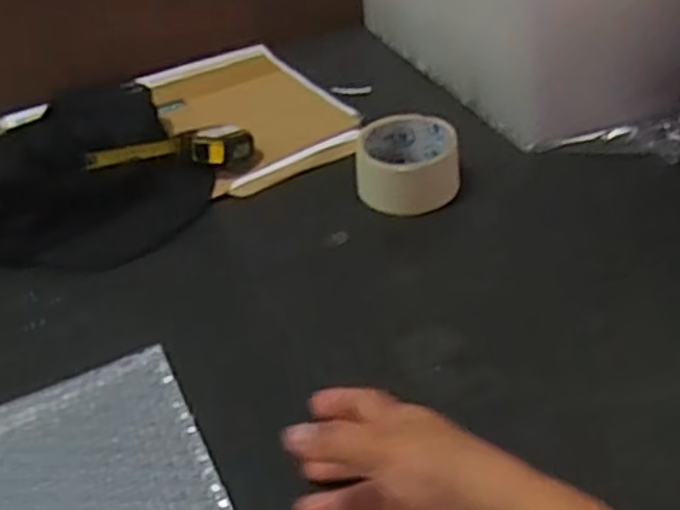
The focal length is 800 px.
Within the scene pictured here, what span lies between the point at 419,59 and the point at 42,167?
420 millimetres

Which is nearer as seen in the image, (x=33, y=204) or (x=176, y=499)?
(x=176, y=499)

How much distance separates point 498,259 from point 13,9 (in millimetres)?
671

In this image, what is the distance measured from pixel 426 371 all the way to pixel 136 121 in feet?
1.211

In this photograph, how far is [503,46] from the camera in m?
0.700

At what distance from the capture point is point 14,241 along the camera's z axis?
66.9 centimetres

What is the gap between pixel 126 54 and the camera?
38.79 inches

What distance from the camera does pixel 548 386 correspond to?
1.667 feet

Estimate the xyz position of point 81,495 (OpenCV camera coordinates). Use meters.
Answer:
(-0.148, 0.138, 0.468)

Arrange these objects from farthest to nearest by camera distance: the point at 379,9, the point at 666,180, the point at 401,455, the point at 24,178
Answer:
the point at 379,9, the point at 666,180, the point at 24,178, the point at 401,455

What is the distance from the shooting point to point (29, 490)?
1.549 feet

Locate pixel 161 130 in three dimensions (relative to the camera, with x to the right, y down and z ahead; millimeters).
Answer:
(-168, -118, 763)

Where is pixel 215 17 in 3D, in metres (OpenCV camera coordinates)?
(-0.152, -0.292, 0.989)

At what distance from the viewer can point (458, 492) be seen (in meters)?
0.351

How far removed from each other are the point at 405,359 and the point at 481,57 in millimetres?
335

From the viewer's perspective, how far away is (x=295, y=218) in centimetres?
68.9

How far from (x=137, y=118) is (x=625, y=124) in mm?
438

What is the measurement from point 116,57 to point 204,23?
114 millimetres

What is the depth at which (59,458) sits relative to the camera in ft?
1.607

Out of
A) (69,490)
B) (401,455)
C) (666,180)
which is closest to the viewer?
(401,455)

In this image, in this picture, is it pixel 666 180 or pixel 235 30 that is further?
pixel 235 30

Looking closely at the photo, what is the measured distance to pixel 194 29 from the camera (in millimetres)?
991

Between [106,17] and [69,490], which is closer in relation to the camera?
[69,490]
